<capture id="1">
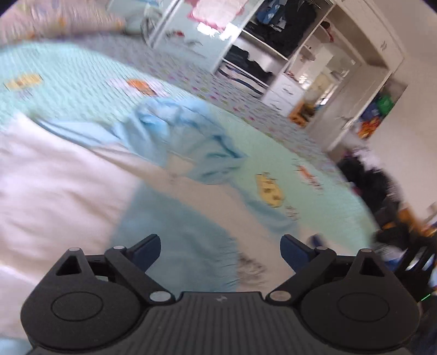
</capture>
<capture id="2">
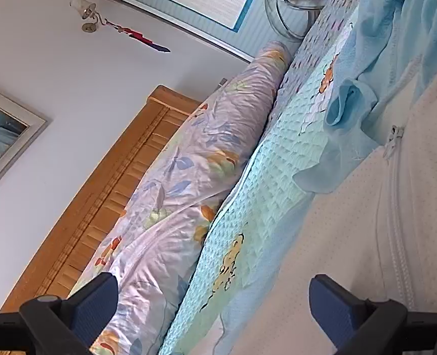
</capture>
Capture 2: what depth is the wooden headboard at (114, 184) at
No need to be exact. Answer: 60 inches
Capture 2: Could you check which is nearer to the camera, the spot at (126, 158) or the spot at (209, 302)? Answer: the spot at (209, 302)
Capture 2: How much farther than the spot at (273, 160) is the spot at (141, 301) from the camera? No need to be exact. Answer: 5 inches
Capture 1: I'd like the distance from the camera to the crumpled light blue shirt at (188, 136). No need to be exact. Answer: 11 inches
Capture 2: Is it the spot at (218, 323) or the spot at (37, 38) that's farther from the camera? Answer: the spot at (37, 38)
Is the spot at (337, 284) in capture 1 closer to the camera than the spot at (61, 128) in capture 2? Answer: yes
